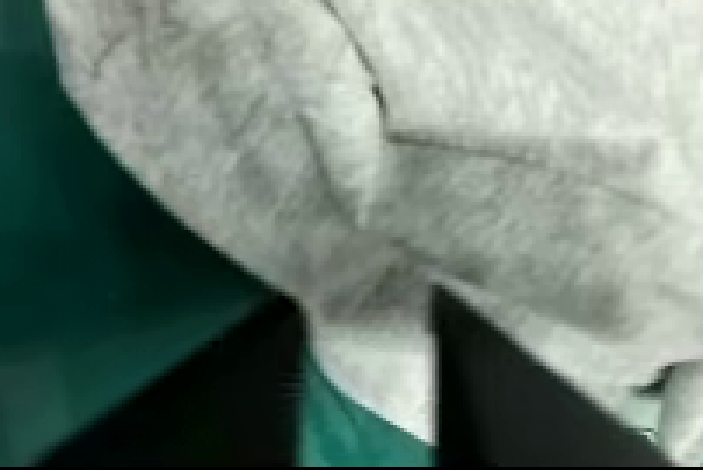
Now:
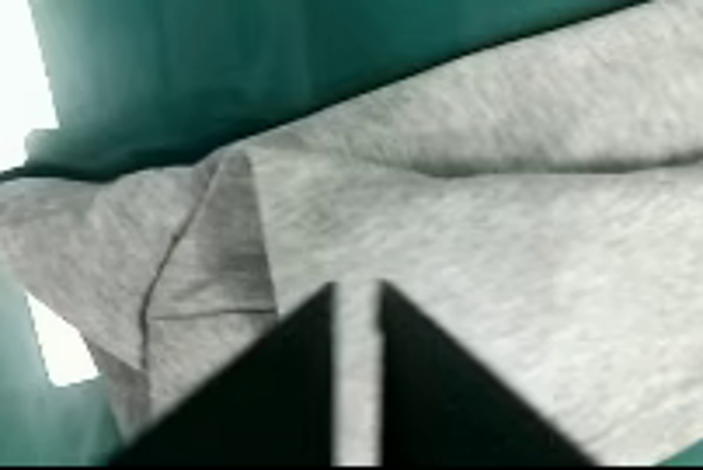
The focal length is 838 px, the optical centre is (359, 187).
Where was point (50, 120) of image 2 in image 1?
out of view
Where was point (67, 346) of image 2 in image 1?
out of view
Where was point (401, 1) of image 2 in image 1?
out of view
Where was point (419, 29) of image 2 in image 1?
out of view
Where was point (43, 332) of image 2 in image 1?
out of view
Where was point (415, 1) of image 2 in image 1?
out of view
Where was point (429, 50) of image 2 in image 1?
out of view
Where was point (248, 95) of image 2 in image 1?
out of view
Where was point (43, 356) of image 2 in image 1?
out of view
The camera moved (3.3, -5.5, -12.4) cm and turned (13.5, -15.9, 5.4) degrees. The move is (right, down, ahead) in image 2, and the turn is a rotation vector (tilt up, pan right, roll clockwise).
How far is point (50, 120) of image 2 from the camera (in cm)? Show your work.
Match in image 1: out of view, so can't triangulate
Depth by eye ≈ 26.4 cm
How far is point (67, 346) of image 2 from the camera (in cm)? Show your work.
Match in image 1: out of view, so can't triangulate
Depth by eye ≈ 27.5 cm
